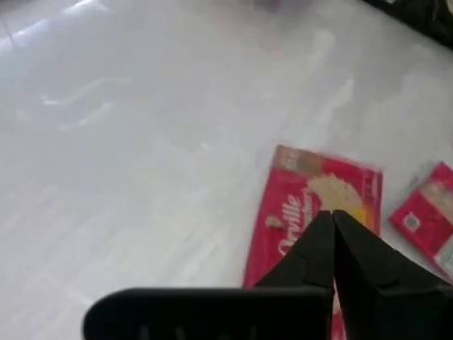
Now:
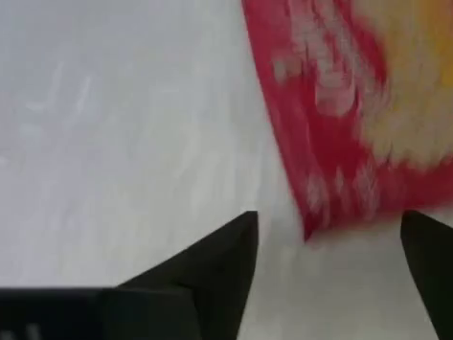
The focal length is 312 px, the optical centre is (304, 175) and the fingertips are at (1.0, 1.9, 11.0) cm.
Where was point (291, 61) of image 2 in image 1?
[276, 220]
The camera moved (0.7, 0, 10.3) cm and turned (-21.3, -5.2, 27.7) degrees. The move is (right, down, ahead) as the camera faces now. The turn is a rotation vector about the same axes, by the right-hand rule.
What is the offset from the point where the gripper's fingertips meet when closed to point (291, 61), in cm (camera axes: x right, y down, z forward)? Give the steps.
Match in image 1: (276, 220)
Lens distortion: small
With the camera's turn undone = (276, 220) rotated by (21.3, 5.2, -27.7) degrees = (300, 108)
Shift in y = 108 − 61 = 47 px
Pixels from centre = 108 − 175 = -67 px
Depth = (focal length × move down − pixels from centre × move ahead) ÷ shift = (312 × 0 − (-67) × 10.3) ÷ 47 = (0 − (-690.1)) ÷ 47 = 690.1 ÷ 47 = 14.7 cm
Right of the camera = (x − centre x) × depth ÷ focal length = (291 − 304) × 14.7 ÷ 312 = -0.6 cm
Down from the camera = (y − centre y) × depth ÷ focal length = (61 − 175) × 14.7 ÷ 312 = -5.4 cm
From the fingertips = (right, down, depth) − fingertips = (-0.6, -5.4, 14.7) − (1.0, 1.9, 11.0) = (-1.6, -7.3, 3.7) cm
Between the fingers? no
